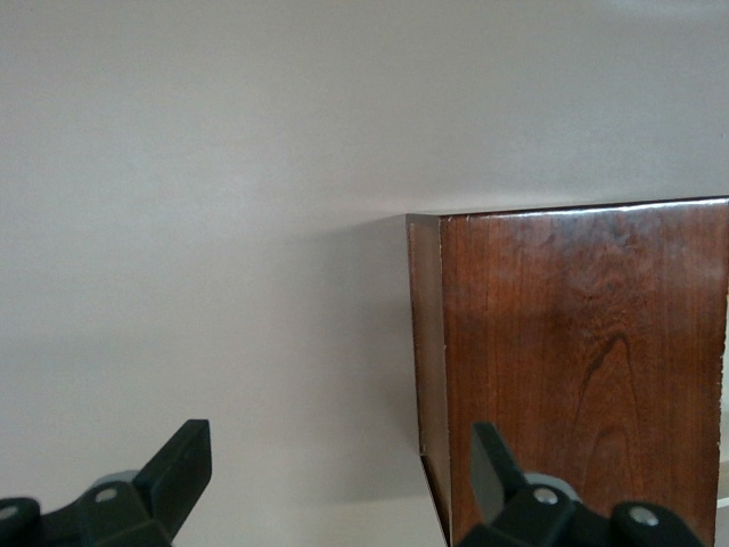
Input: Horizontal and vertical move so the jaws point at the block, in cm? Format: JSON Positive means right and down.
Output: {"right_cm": 18.9, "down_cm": -0.1}
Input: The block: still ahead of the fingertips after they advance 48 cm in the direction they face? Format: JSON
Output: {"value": false}
